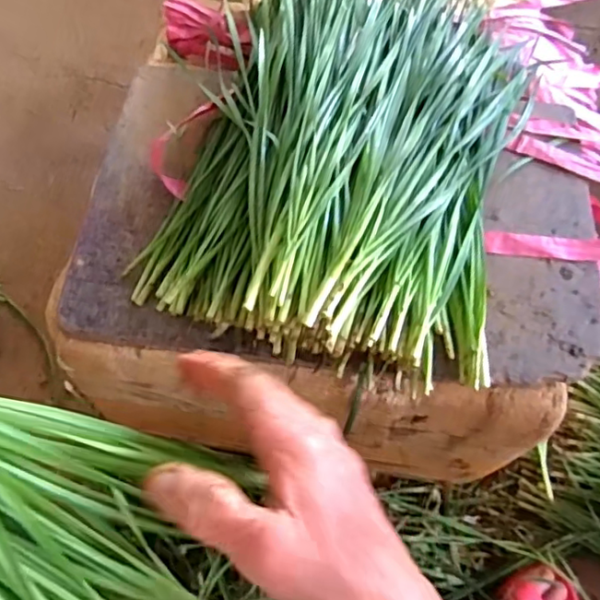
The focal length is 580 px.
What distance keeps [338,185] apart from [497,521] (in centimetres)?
47.2

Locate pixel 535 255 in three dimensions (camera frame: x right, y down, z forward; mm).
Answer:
(196, -37, 483)

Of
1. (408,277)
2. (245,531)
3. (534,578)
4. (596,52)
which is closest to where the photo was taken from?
(245,531)

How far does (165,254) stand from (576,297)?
0.33m

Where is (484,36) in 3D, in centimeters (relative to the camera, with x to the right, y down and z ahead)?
(18.2, -26.1, 56.3)

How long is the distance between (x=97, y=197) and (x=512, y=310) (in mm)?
361

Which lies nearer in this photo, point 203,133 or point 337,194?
point 337,194

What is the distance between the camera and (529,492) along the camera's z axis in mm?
669

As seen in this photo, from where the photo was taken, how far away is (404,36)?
0.53 meters

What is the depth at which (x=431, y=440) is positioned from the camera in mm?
540

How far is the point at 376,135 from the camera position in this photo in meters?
0.46

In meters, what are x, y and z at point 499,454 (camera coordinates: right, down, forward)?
(0.185, 0.143, 0.545)

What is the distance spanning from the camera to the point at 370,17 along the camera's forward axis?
538 mm

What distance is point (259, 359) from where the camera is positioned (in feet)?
1.44

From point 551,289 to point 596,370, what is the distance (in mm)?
206

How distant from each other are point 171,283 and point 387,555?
0.26 meters

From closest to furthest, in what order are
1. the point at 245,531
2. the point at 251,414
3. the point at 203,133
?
1. the point at 245,531
2. the point at 251,414
3. the point at 203,133

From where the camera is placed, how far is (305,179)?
1.341 feet

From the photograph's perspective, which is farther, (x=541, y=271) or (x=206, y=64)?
(x=206, y=64)

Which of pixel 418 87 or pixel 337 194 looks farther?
pixel 418 87

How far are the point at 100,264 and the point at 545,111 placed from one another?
43.2 centimetres

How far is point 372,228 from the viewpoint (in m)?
0.41

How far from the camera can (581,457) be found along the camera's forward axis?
0.62 m
